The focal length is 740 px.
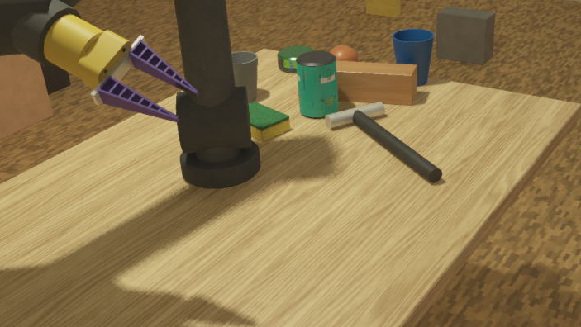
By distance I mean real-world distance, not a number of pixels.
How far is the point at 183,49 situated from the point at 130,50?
265 millimetres

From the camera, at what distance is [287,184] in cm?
116.8

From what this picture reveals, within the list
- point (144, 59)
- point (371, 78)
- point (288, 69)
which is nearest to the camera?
point (144, 59)

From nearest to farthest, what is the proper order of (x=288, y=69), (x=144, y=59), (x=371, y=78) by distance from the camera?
1. (x=144, y=59)
2. (x=371, y=78)
3. (x=288, y=69)

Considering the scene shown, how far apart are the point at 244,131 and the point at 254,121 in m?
0.178

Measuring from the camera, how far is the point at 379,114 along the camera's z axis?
135.4cm

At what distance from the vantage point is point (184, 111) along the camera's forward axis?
113.7 centimetres

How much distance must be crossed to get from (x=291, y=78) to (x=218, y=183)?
474 millimetres

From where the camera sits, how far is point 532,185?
2.365m

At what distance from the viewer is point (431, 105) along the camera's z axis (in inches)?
54.90

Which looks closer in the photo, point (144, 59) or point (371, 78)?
point (144, 59)

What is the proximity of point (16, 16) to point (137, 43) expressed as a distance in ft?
0.460

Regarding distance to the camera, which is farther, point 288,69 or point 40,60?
point 288,69

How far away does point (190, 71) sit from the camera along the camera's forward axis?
1128mm

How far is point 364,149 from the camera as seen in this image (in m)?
1.253

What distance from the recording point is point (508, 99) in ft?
4.565

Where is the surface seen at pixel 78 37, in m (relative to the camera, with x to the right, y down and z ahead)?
(-0.242, -0.144, 0.851)

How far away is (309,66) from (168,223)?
1.355 feet

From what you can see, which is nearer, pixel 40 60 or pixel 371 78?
pixel 40 60

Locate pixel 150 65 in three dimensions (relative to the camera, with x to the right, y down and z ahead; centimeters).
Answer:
(-16.2, -11.3, 85.7)

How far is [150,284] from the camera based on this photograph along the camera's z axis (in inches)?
37.95

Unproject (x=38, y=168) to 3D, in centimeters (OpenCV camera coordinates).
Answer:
(-43.5, 0.8, 128.6)

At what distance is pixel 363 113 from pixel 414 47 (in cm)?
20.2
